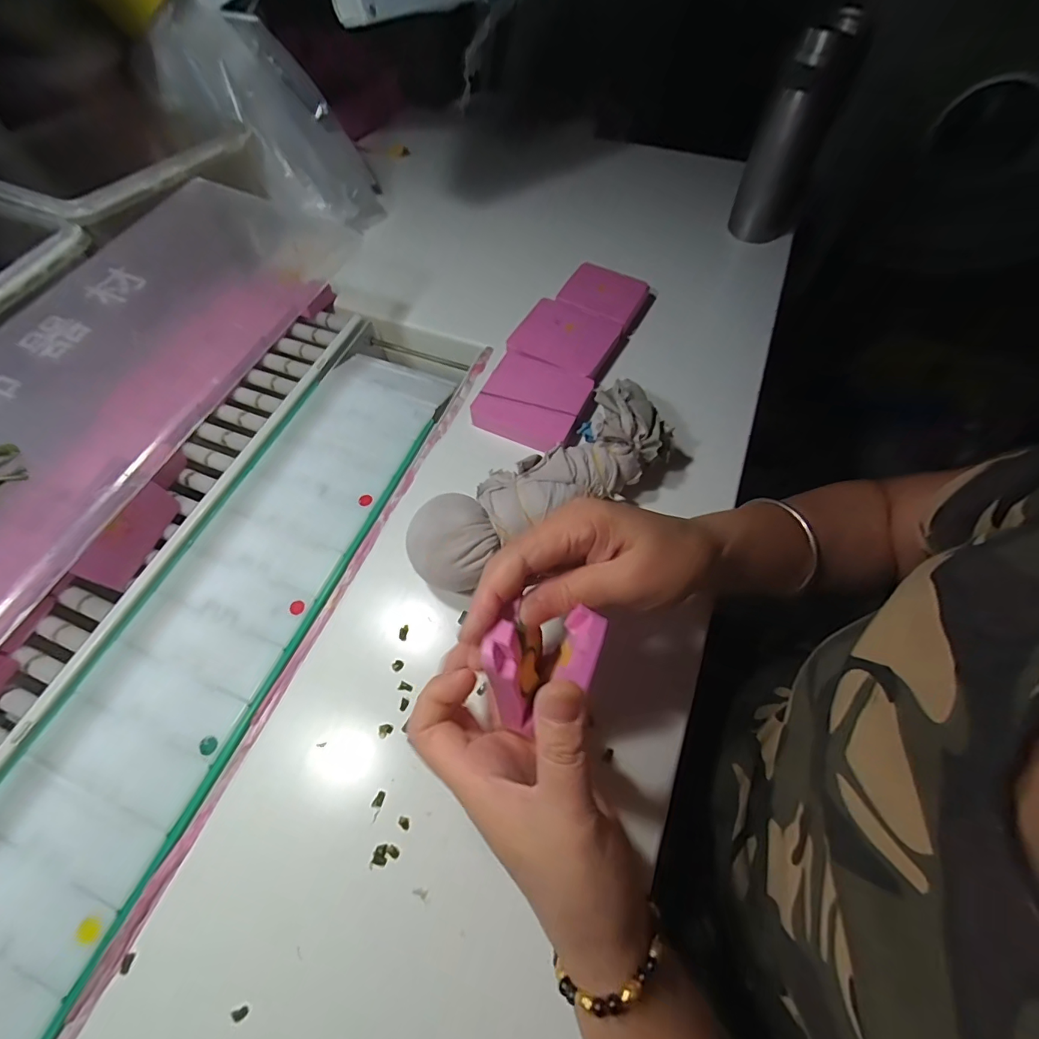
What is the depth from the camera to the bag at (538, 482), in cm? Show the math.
Edge pixels: (414, 571), (658, 412)
Physical size across the line of sight ≈ 21.6 cm
Apparent size = √((658 - 414)² + (571 - 412)²) = 291 px
Focal length ≈ 470 px
Depth = focal length × physical size / apparent size = 470 × 21.6 / 291 = 34.9 cm
